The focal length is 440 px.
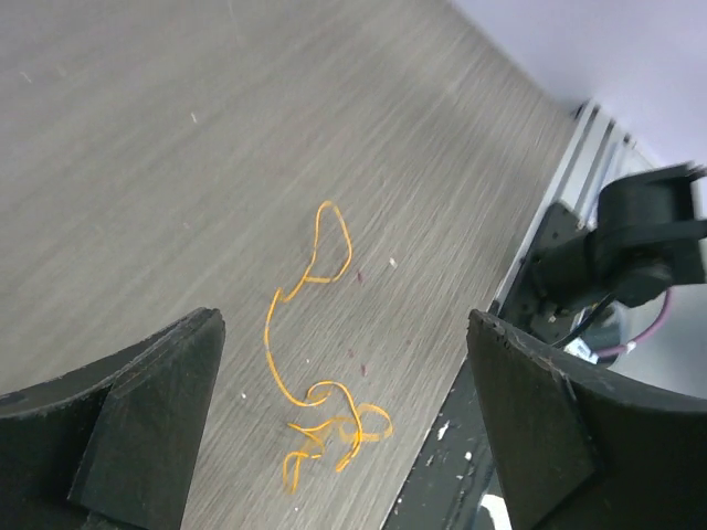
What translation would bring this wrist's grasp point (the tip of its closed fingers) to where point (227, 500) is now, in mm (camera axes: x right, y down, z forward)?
(-72, 120, 106)

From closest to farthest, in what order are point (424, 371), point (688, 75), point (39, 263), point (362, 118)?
point (39, 263), point (424, 371), point (362, 118), point (688, 75)

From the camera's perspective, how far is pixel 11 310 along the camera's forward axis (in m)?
0.242

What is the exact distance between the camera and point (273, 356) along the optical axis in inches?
11.61

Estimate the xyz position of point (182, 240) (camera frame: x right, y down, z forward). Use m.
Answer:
(-0.117, -0.019, 0.296)

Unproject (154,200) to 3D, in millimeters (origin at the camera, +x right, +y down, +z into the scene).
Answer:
(-138, -46, 296)

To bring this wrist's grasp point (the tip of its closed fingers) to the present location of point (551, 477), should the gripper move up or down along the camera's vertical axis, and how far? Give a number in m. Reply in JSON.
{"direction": "down", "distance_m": 0.025}

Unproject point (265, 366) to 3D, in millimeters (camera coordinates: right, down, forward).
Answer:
(-60, 66, 290)

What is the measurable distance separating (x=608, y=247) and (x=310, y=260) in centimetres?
22.3

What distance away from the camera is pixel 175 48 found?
34.4 cm

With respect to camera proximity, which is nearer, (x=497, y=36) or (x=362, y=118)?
(x=362, y=118)

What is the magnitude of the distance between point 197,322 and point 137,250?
0.183 metres

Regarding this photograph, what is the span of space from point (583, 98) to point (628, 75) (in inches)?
2.25

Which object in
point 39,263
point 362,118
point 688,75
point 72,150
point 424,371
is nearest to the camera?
point 39,263

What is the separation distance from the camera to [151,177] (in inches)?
11.85

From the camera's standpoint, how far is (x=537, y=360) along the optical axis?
96 millimetres

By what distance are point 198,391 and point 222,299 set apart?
17.5 centimetres

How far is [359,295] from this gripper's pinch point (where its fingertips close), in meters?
0.189

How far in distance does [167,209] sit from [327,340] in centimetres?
14.5

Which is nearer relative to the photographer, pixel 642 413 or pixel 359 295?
pixel 642 413

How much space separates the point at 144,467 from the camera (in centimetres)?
9.2

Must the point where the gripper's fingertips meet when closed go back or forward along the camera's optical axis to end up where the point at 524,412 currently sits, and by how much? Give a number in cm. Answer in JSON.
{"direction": "back", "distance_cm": 4.7}

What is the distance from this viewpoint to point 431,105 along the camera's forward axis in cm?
44.7

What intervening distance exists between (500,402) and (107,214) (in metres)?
0.268

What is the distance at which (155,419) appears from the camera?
9.7 cm

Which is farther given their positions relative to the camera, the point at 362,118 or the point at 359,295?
the point at 362,118

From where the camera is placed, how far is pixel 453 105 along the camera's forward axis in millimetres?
462
